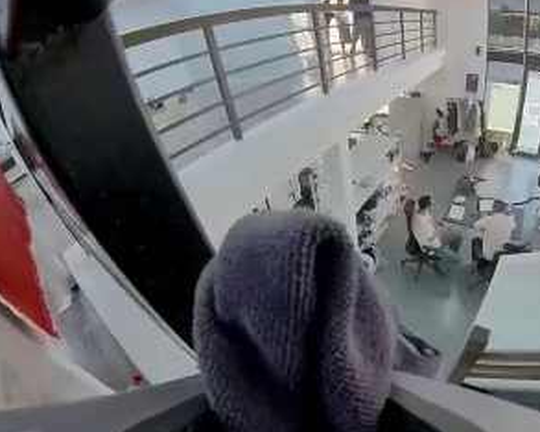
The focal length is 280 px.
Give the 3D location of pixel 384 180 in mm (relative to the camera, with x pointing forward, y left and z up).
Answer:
(3269, -1410, 466)

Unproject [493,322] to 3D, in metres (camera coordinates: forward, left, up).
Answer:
(1.251, -1.300, -0.620)

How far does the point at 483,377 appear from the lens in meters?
1.434

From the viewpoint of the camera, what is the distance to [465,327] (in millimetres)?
2103

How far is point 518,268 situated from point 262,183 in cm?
143.4

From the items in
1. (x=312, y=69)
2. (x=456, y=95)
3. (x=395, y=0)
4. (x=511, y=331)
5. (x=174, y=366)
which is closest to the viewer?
(x=174, y=366)

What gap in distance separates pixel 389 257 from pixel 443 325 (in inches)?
42.07

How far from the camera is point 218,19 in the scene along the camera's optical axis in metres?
1.314

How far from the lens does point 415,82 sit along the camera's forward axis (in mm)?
3186

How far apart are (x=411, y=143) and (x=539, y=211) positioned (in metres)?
2.796

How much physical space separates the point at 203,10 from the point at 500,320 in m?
5.540

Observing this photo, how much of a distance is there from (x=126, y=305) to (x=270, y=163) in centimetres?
110.3

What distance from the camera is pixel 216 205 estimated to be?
141.3cm

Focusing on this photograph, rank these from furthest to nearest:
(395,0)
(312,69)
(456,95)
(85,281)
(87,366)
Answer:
(456,95), (395,0), (312,69), (85,281), (87,366)

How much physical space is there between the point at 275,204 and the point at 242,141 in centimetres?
316.3

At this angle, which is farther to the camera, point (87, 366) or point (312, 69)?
point (312, 69)

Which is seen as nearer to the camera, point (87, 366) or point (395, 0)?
point (87, 366)

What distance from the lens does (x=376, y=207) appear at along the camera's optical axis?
3.265 meters

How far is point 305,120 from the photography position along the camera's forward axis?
187.2 centimetres

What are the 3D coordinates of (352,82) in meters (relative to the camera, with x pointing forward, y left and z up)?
(2.359, -0.728, 1.239)

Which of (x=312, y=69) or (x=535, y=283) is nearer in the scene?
(x=535, y=283)

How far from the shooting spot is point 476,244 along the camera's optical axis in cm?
241.3

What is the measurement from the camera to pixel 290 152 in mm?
1742
